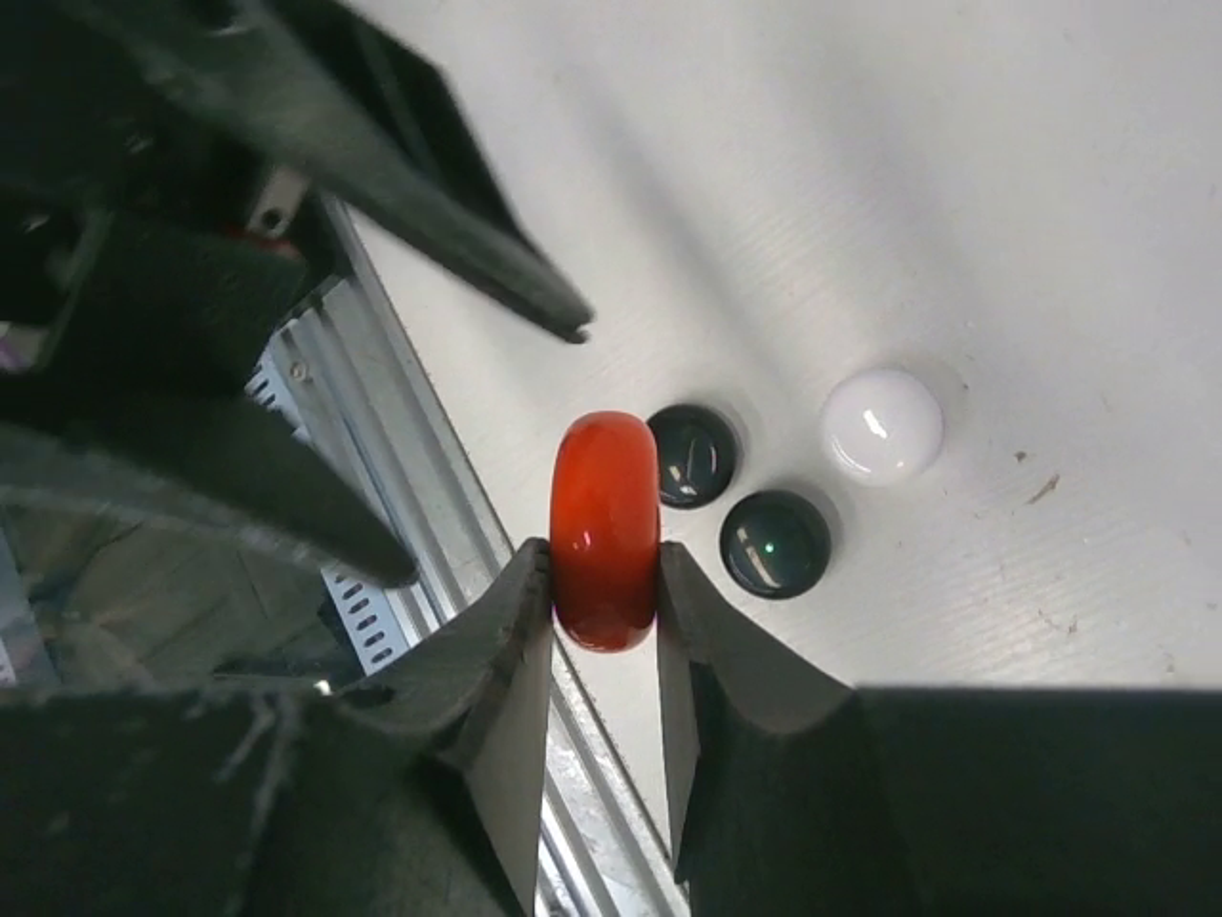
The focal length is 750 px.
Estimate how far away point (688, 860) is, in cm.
9.4
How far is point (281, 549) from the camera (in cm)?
15.7
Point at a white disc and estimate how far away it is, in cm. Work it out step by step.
Location: (883, 425)
Edges: (829, 453), (935, 400)
Span in the image = √((935 - 829)² + (453 - 400)²) = 119 px
Real span ≈ 4.8 cm
Distance from the camera = focal length × real span / span in the image = 750 × 4.8 / 119 = 30.3 cm
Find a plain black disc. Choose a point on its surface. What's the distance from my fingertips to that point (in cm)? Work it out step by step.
Where the fingertips would meet: at (606, 552), depth ≈ 14.9 cm
Plain black disc: at (692, 455), depth ≈ 33.6 cm
Forward = object depth - fingertip depth = 33.6 - 14.9 = 18.7 cm
Right of the fingertips ≈ 3.7 cm
Down from the fingertips ≈ -2.1 cm
Distance = √(forward² + right² + down²) = √(18.7² + 3.7² + (-2.1)²) = 19.2 cm
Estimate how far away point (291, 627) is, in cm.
147.9
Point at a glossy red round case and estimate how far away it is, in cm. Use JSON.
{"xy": [606, 530], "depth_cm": 13.1}
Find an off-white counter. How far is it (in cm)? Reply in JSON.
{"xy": [917, 172], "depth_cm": 31.3}
